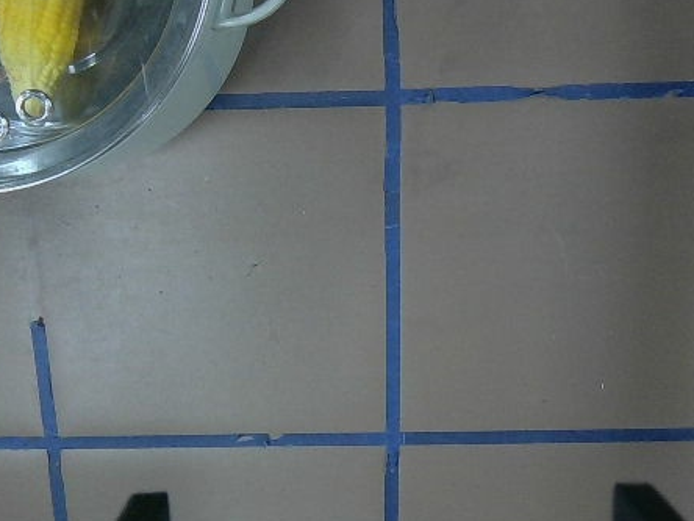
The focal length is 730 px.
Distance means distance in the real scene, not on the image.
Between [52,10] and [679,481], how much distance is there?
20.05 inches

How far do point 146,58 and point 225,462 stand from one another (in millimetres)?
303

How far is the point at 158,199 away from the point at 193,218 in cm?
2.6

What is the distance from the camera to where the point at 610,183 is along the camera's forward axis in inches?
18.74

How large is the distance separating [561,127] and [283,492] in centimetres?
32.0

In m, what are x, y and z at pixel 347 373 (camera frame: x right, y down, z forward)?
(0.000, 0.078, 0.510)

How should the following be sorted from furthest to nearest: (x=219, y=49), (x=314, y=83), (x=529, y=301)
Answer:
(x=529, y=301), (x=314, y=83), (x=219, y=49)

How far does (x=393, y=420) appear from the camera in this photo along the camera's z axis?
20.41 inches

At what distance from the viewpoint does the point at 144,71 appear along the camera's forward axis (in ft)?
1.123

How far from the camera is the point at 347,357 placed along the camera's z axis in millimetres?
507

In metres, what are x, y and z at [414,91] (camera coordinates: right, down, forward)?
(0.043, -0.108, 0.461)

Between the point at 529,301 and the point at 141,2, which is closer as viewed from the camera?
the point at 141,2

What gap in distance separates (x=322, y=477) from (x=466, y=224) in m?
0.211

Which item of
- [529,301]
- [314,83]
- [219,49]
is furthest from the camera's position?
[529,301]

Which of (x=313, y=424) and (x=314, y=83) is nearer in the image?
(x=314, y=83)

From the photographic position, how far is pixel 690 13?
449mm

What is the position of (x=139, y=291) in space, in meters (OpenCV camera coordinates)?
(-0.142, 0.021, 0.495)

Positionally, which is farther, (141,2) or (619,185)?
(619,185)

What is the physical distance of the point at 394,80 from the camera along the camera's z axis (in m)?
0.460

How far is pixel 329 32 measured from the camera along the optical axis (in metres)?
0.452

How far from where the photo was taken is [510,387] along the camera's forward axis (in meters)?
0.512

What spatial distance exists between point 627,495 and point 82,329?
43.0 cm

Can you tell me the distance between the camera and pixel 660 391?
1.681ft
